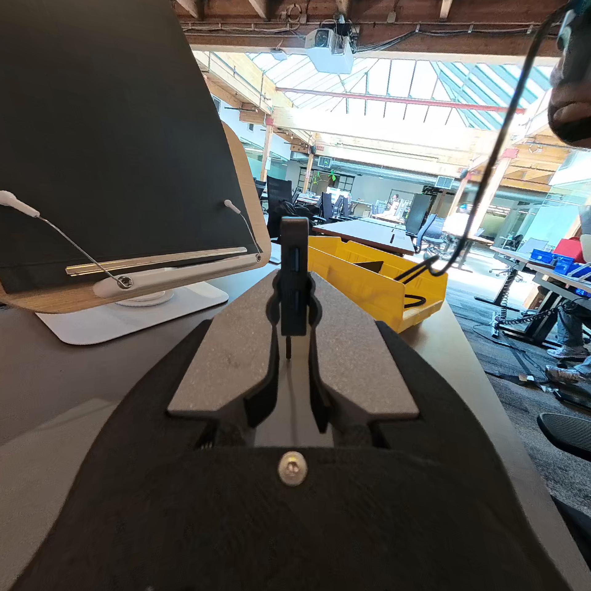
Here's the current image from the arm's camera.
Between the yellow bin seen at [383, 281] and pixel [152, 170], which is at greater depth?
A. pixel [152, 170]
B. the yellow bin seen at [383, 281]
B

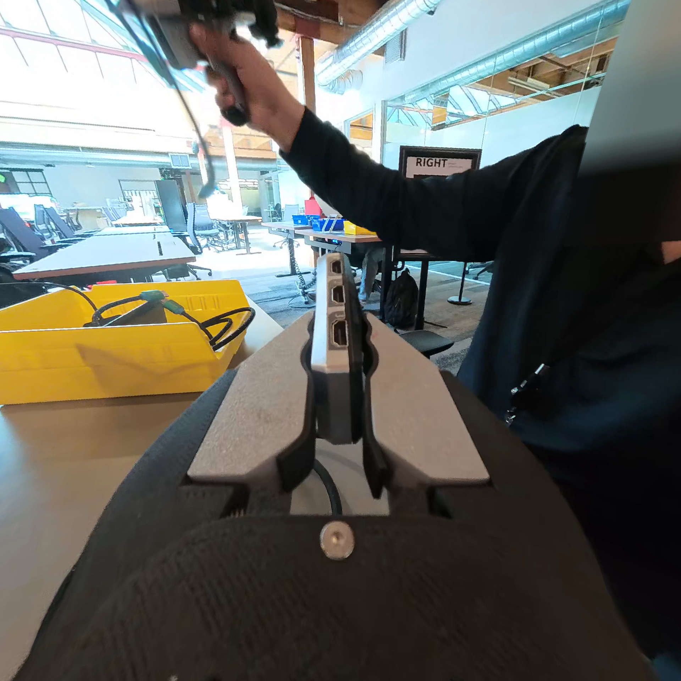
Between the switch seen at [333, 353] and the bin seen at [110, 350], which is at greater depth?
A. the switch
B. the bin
B

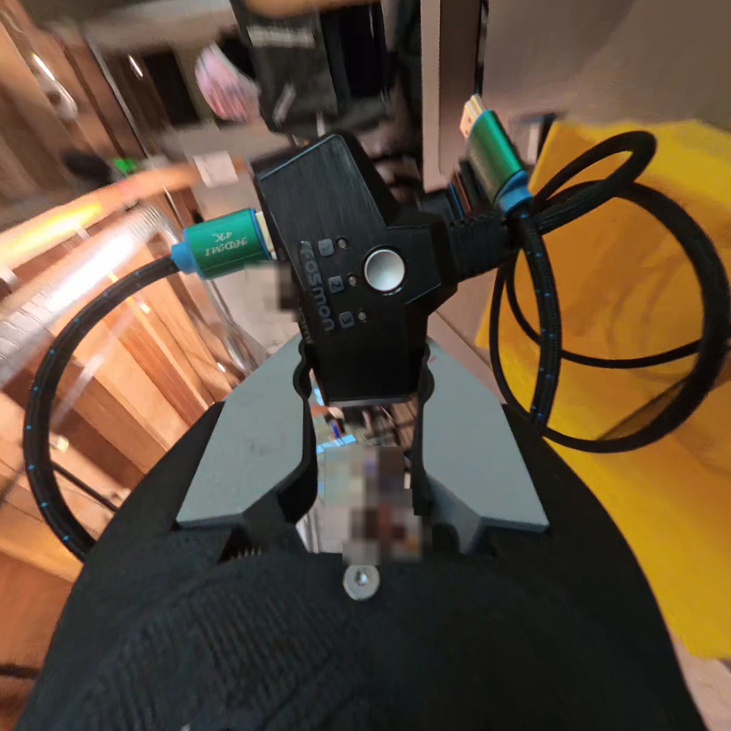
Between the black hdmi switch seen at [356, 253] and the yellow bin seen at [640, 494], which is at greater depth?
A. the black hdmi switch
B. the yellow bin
B

